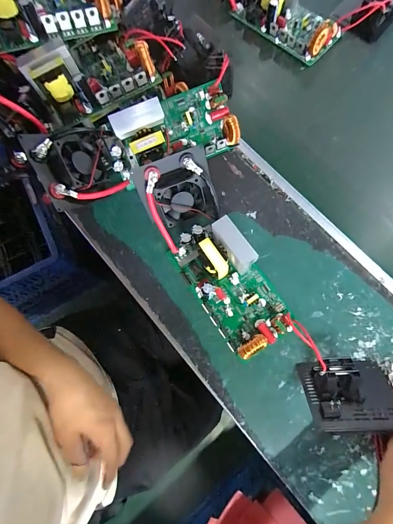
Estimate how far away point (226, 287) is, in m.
0.339
